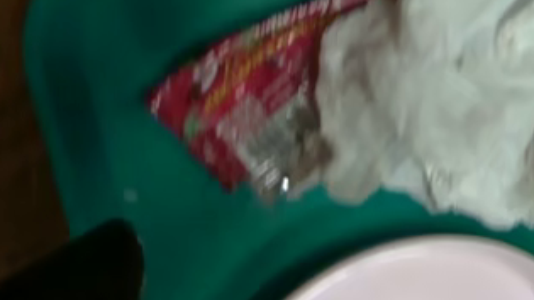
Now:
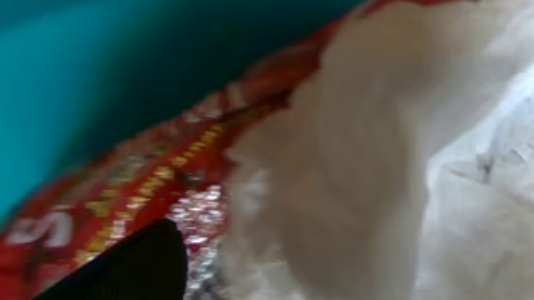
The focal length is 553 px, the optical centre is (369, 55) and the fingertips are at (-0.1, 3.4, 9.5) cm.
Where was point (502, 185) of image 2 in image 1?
[467, 73]
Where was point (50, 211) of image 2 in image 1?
[205, 56]
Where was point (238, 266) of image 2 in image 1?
[328, 98]
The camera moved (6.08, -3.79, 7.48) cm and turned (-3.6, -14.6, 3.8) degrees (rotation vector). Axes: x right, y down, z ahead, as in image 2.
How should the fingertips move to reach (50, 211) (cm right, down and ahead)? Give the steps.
In image 1: (205, 56)
Lens distortion: small
With the camera's turn undone = (205, 56) rotated by (3.6, 14.6, -3.8) degrees = (350, 28)
Shift in x = 350 − 50 = 300 px
Pixels from centre = 350 − 369 = -19 px
Depth = (focal length × move right − pixels from centre × move ahead) ÷ shift = (553 × 6.08 − (-19) × 7.48) ÷ 300 = (3362.24 − (-142.12)) ÷ 300 = 3504.36 ÷ 300 = 11.7 cm
Right of the camera = (x − centre x) × depth ÷ focal length = (50 − 369) × 11.7 ÷ 553 = -6.7 cm
Down from the camera = (y − centre y) × depth ÷ focal length = (211 − 55) × 11.7 ÷ 553 = 3.3 cm
Offset = (right, down, depth) − fingertips = (-6.7, 3.3, 11.7) − (-0.1, 3.4, 9.5) = (-6.6, -0.1, 2.2) cm
Would closing now pinch that exact spot? no
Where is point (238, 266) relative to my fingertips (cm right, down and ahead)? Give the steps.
In image 1: (328, 98)
Lens distortion: small
With the camera's turn undone = (328, 98) rotated by (3.6, 14.6, -3.8) degrees = (472, 61)
Shift in x = 472 − 238 = 234 px
Pixels from centre = 472 − 369 = 103 px
Depth = (focal length × move right − pixels from centre × move ahead) ÷ shift = (553 × 6.08 − 103 × 7.48) ÷ 234 = (3362.24 − 770.44) ÷ 234 = 2591.8 ÷ 234 = 11.1 cm
Right of the camera = (x − centre x) × depth ÷ focal length = (238 − 369) × 11.1 ÷ 553 = -2.6 cm
Down from the camera = (y − centre y) × depth ÷ focal length = (266 − 55) × 11.1 ÷ 553 = 4.2 cm
Offset = (right, down, depth) − fingertips = (-2.6, 4.2, 11.1) − (-0.1, 3.4, 9.5) = (-2.5, 0.8, 1.6) cm
Would closing now pinch that exact spot? maybe
